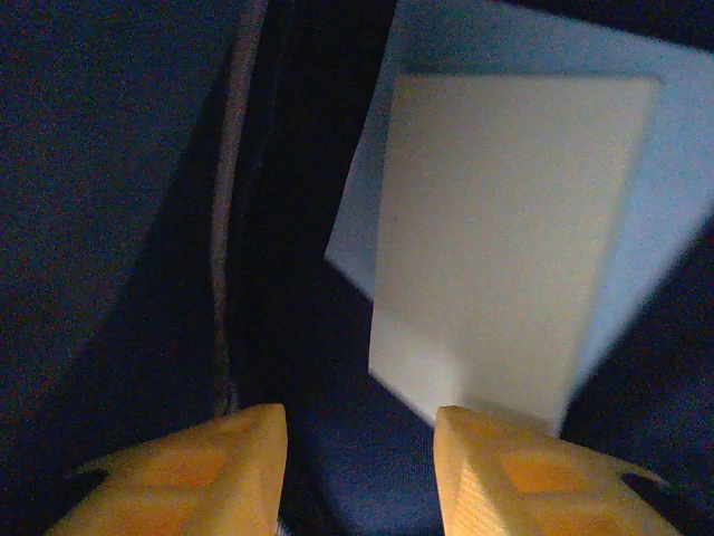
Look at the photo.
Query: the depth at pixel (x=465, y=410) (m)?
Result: 0.086 m.
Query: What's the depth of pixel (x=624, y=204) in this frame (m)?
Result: 0.067 m.
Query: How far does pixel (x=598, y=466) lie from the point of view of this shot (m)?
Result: 0.066 m.
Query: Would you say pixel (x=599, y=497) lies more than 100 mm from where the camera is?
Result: No.
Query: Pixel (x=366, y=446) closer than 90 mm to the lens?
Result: No.
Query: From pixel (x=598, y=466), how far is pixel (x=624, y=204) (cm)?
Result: 4.0 cm.
